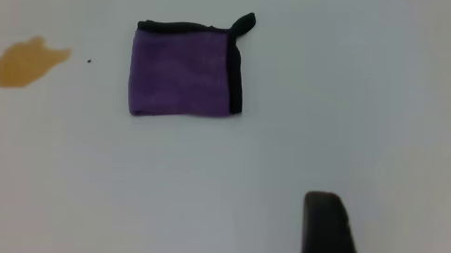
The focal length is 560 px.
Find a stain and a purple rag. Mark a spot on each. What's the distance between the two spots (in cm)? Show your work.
Stain: at (27, 61), depth ≈ 59.8 cm
Purple rag: at (186, 64), depth ≈ 58.0 cm
Gap across the image ≈ 16.8 cm
Depth gap = 59.8 - 58.0 = 1.8 cm
Distance = √(gap across the image² + depth gap²) = √(16.8² + 1.8²) = 16.9 cm
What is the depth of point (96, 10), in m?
0.64
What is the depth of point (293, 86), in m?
0.58
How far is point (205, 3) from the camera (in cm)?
63.9
